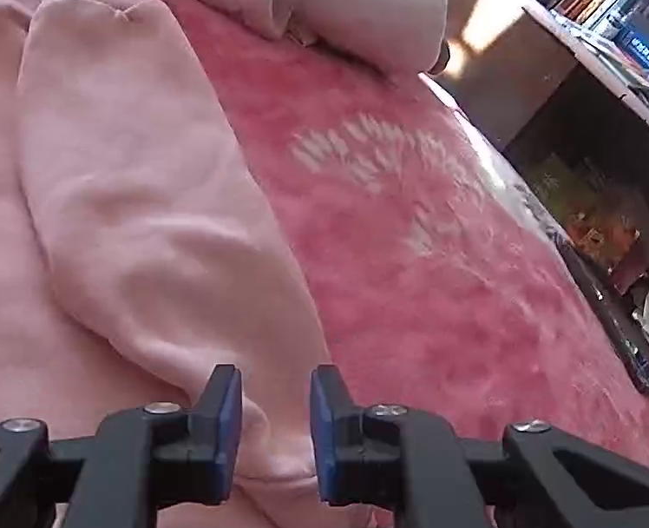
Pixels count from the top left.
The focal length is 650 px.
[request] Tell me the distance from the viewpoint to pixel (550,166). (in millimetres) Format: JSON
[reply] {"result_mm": 1249}
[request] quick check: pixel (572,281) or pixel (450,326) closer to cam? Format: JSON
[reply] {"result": "pixel (450,326)"}
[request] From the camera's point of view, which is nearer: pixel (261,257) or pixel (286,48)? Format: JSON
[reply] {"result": "pixel (261,257)"}
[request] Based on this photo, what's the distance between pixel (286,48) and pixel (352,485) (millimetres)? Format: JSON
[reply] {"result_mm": 413}
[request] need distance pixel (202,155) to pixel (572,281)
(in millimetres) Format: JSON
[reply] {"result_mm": 371}
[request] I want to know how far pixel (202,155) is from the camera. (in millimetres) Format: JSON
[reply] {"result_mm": 248}
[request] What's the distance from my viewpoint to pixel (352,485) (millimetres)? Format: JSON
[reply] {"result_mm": 101}
